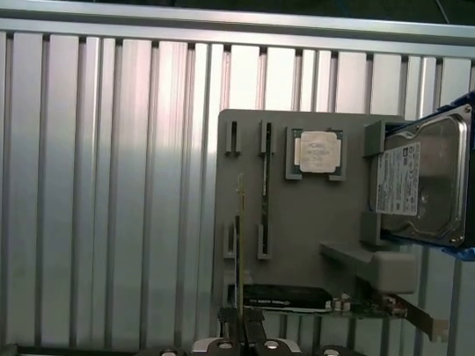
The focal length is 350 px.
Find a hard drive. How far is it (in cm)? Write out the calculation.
Location: (429, 185)
Edges: (429, 243), (435, 115)
Size in pixels = sqrt((435 - 429)^2 + (243 - 115)^2) = 128 px
True size: about 10.2 cm
Depth = focal length * true size / size in pixels = 350 * 10.2 / 128 = 27.9 cm
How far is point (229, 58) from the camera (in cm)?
38.7
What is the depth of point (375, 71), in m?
0.384
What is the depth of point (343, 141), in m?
0.368
